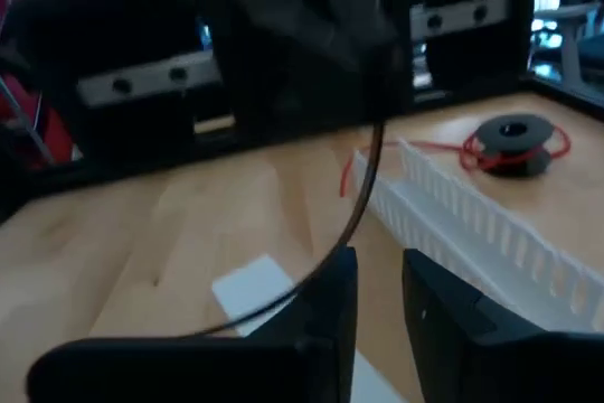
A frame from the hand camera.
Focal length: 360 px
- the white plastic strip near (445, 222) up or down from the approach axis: Down.
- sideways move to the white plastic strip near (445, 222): 77 millimetres to the right.
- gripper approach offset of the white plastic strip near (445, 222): 179 millimetres.
